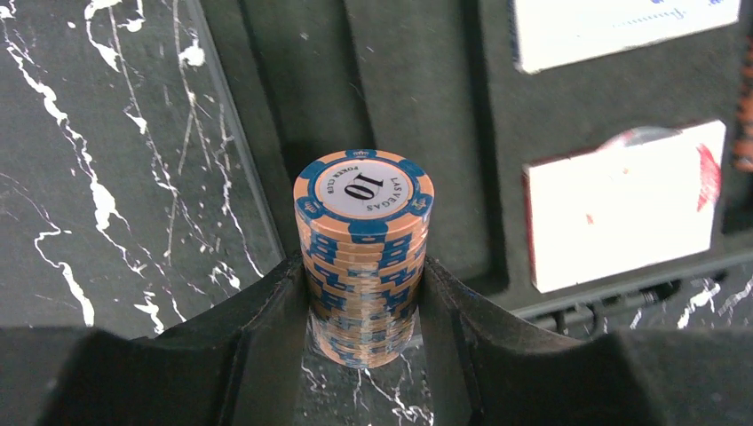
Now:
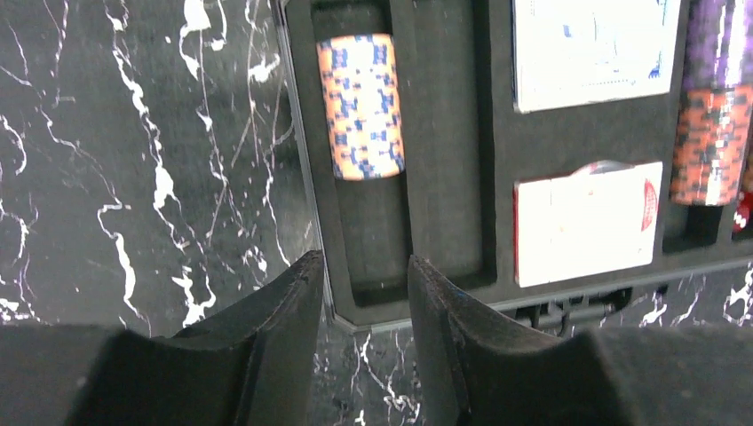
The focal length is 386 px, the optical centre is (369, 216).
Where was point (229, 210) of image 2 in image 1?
[186, 225]
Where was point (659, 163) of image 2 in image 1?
[718, 123]
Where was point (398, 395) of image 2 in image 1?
[408, 406]
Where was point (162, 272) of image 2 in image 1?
[121, 299]
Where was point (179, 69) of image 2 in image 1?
[93, 61]
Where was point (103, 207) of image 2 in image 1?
[39, 234]
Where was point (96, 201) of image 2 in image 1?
[29, 228]
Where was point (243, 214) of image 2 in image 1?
[203, 227]
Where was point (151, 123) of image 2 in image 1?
[73, 132]
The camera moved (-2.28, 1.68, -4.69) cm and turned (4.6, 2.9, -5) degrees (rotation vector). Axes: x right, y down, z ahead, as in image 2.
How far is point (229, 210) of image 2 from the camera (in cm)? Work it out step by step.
Same point in image 1: (186, 225)
Lens distortion: small
With the camera's turn undone = (186, 225) rotated by (-4.6, -2.9, 5) degrees = (159, 239)
Shift in x = 159 - 229 = -70 px
Pixels from centre = 159 - 369 = -210 px
Depth = (focal length * move right - pixels from centre * move ahead) / shift = (386 * (-2.28) - (-210) * (-4.69)) / (-70) = (-880.08 - 984.9) / (-70) = -1864.98 / (-70) = 26.6 cm
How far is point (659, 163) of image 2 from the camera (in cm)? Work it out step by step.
Same point in image 1: (718, 123)
Lens distortion: small
With the camera's turn undone = (718, 123) rotated by (-4.6, -2.9, 5) degrees = (685, 186)
Shift in x = 685 - 659 = 26 px
Pixels from centre = 685 - 369 = 316 px
Depth = (focal length * move right - pixels from centre * move ahead) / shift = (386 * (-2.28) - 316 * (-4.69)) / 26 = (-880.08 - (-1482.04)) / 26 = 601.96 / 26 = 23.2 cm
